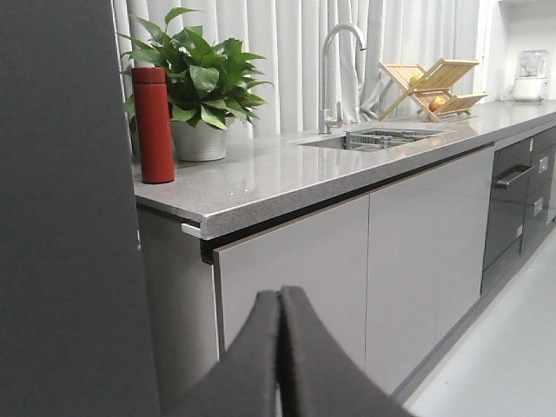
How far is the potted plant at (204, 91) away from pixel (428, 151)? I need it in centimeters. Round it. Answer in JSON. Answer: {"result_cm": 68}
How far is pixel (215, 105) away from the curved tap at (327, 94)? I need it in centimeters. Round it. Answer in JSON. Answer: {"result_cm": 86}
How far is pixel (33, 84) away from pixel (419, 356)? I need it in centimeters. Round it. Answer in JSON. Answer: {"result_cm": 144}
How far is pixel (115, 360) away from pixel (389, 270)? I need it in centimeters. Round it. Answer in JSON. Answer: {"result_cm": 84}
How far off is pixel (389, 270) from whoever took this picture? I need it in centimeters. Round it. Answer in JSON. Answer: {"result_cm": 121}
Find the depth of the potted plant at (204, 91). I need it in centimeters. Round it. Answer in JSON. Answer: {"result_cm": 102}
